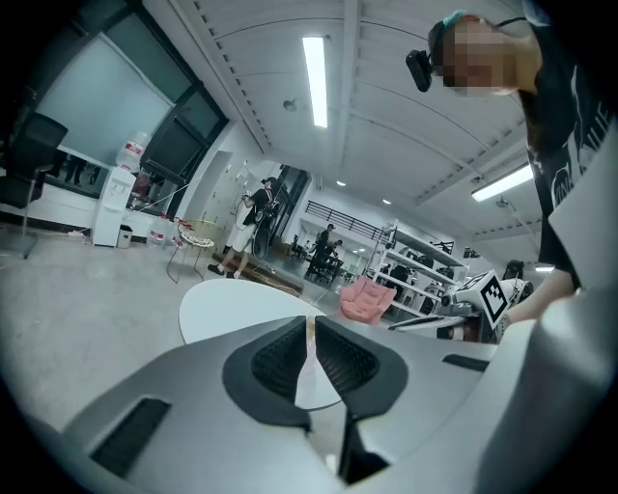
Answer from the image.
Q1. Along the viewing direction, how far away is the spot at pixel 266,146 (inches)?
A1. 117.1 in

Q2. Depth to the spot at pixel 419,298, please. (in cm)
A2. 423.1 cm

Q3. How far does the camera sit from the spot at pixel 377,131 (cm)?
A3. 164.4 cm

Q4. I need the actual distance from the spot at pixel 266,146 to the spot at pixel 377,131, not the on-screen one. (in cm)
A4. 247.3 cm

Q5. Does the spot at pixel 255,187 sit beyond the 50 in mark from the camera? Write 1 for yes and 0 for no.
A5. 1

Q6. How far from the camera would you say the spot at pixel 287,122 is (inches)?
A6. 83.0 in

